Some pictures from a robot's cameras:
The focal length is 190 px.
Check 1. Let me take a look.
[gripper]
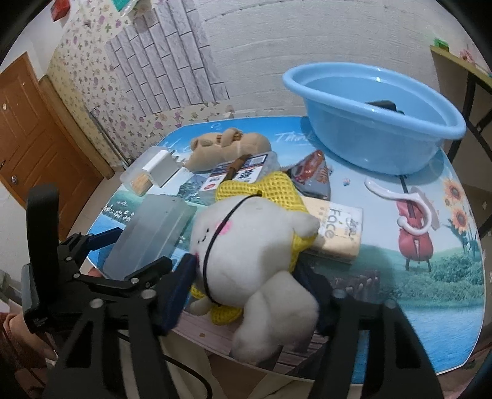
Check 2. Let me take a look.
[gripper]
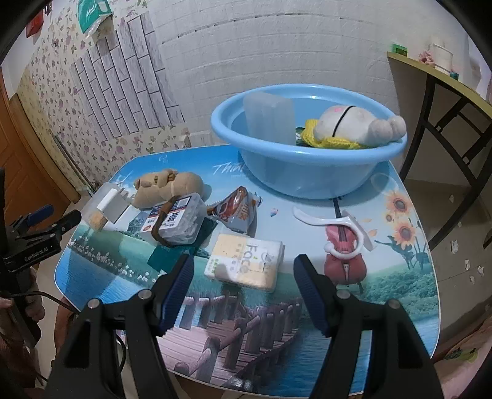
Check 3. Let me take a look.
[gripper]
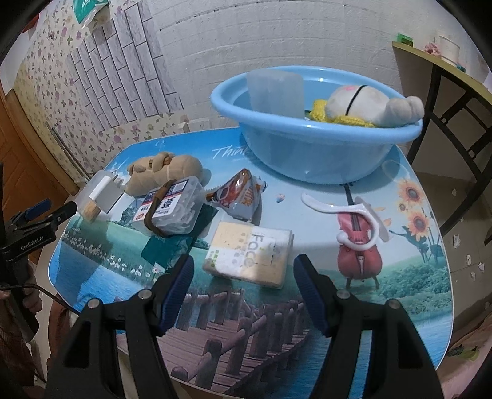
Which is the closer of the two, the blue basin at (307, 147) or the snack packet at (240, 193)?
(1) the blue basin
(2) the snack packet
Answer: (1) the blue basin
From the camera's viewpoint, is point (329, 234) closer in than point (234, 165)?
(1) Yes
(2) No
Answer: (1) Yes
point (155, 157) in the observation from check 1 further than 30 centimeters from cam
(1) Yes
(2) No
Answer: (2) No
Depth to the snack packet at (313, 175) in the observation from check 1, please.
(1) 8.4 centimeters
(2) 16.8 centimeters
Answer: (2) 16.8 centimeters
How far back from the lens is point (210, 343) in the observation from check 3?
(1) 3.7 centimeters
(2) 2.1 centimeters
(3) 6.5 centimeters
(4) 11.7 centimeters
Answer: (4) 11.7 centimeters
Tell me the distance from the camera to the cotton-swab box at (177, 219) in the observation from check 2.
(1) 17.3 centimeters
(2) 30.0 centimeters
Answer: (1) 17.3 centimeters
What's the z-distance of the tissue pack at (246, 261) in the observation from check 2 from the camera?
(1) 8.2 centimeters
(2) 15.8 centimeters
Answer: (2) 15.8 centimeters
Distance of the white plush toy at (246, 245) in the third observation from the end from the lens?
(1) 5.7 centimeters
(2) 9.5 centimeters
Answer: (2) 9.5 centimeters
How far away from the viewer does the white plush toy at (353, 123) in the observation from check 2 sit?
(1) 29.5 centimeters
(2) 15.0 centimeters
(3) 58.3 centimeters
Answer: (2) 15.0 centimeters
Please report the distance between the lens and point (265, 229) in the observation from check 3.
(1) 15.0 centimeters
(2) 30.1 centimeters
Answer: (1) 15.0 centimeters
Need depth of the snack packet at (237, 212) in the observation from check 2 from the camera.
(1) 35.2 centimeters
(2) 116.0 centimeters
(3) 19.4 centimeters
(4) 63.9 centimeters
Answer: (3) 19.4 centimeters
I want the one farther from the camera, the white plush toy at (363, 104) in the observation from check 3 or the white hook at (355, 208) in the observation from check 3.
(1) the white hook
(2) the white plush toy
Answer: (1) the white hook
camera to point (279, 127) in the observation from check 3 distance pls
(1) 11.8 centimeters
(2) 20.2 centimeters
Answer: (1) 11.8 centimeters
